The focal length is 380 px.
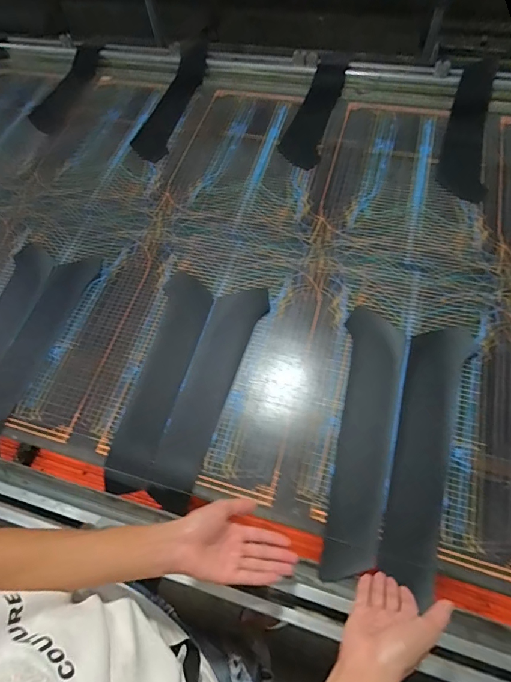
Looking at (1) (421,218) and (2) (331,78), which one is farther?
(2) (331,78)

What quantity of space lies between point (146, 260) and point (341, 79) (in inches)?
35.15

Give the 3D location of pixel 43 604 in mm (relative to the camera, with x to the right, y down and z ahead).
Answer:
(-204, 254, 365)

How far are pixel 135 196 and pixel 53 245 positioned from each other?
0.770ft

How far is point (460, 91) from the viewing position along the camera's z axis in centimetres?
108.7

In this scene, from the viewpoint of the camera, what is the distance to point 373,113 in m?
1.111

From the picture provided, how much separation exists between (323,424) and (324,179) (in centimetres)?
65.1

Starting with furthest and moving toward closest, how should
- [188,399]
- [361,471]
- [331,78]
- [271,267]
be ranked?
[331,78] > [271,267] > [188,399] > [361,471]

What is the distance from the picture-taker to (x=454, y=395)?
0.673 m

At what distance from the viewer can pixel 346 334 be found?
744 mm

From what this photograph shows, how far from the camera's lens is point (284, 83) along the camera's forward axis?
118.9 cm

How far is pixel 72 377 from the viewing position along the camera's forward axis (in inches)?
29.48

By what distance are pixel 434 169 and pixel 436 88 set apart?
0.347 meters

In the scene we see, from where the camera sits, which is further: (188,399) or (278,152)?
(278,152)

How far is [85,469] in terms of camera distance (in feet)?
3.027

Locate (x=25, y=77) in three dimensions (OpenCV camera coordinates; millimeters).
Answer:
(-862, -988, 1416)

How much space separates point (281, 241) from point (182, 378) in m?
0.393

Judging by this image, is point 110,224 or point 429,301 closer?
point 429,301

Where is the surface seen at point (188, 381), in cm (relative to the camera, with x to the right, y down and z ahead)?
(-12.7, 7.8, 72.0)

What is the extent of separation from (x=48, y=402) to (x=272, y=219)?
62.7cm

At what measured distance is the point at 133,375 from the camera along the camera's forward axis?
740 millimetres

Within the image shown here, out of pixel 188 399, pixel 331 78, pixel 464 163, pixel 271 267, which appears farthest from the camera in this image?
pixel 331 78

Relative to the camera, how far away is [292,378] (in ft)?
2.339
